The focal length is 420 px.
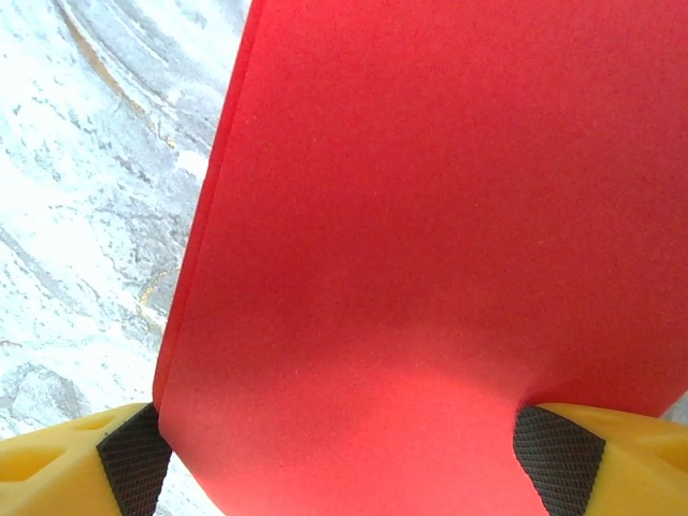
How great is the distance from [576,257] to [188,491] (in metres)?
0.129

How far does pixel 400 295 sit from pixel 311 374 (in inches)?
1.10

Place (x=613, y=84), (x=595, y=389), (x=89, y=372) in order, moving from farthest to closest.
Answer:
(x=89, y=372) > (x=595, y=389) > (x=613, y=84)

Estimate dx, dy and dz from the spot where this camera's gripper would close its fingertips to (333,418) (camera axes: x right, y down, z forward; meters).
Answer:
(-0.004, 0.002, 0.003)

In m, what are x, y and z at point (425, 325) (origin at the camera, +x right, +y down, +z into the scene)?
(0.016, 0.013, 0.085)

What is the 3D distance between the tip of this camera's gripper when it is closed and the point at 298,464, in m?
0.023

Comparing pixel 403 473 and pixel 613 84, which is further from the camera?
pixel 403 473

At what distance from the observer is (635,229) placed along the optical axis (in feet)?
0.239

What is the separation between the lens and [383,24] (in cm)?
6.5

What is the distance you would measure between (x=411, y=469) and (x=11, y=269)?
11.6 centimetres

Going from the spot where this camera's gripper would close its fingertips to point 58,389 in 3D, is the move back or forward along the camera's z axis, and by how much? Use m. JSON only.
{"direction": "forward", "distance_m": 0.034}

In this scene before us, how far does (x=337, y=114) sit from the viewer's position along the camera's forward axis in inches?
2.81

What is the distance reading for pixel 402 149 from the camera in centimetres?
7.3

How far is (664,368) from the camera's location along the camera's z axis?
8.0 centimetres

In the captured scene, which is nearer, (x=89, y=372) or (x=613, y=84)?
(x=613, y=84)

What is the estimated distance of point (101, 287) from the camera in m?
0.106

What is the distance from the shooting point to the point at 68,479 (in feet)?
0.210

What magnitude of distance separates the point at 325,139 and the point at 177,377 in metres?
0.062

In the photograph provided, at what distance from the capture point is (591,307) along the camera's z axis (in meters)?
0.079

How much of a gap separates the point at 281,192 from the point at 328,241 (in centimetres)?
1.3

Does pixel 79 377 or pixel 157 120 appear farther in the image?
pixel 79 377

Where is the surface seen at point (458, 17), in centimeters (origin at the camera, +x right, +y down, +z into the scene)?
(1.7, -3.7, 6.4)

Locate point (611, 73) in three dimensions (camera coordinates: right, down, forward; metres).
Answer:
(0.041, -0.029, 0.064)

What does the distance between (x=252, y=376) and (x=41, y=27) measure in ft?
0.271

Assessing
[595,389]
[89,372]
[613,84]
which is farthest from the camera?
[89,372]

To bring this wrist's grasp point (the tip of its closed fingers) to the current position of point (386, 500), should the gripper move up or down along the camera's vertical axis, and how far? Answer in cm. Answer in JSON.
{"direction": "down", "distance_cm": 2.6}

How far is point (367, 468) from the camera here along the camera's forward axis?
4.02 inches
